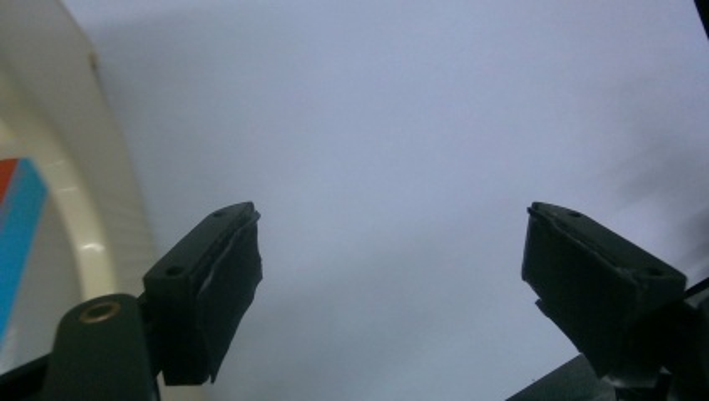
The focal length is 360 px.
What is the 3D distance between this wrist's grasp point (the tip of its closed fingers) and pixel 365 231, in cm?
19.6

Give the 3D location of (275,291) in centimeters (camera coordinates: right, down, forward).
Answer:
(-6.2, 7.1, 28.4)

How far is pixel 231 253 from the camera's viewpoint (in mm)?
80

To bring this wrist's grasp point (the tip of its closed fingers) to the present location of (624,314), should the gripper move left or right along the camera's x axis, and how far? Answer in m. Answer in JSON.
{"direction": "right", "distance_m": 0.040}

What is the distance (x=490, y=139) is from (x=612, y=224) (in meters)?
0.171

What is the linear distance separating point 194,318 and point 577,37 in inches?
18.60

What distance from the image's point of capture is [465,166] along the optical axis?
34.2 centimetres

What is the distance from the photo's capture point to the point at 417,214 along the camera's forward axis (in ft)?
1.060

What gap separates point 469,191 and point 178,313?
309 millimetres

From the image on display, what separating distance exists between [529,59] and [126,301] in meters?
0.414

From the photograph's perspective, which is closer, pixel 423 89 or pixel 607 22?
pixel 423 89

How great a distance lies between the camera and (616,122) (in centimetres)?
40.0

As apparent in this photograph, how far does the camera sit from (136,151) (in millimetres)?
265

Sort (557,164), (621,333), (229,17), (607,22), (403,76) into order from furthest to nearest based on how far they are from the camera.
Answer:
(607,22) → (557,164) → (403,76) → (229,17) → (621,333)

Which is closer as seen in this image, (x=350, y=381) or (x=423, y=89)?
(x=350, y=381)

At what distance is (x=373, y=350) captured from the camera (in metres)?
0.301

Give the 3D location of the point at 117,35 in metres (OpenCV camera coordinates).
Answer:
(-0.176, -0.123, 0.268)

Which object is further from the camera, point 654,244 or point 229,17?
point 654,244

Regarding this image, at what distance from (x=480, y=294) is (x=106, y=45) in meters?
0.367

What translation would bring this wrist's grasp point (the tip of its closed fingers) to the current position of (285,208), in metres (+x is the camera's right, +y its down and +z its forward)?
(-0.065, -0.002, 0.178)

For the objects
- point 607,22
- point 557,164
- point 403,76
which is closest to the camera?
point 403,76

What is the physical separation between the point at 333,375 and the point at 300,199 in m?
0.144

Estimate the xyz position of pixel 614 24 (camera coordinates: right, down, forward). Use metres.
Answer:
(0.297, -0.202, 0.411)

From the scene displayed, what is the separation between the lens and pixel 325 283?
29.5 centimetres

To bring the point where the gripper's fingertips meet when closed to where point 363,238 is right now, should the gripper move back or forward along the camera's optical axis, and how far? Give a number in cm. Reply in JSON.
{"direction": "forward", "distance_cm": 19.4}

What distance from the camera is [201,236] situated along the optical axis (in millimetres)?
78

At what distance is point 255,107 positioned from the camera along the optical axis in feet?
0.956
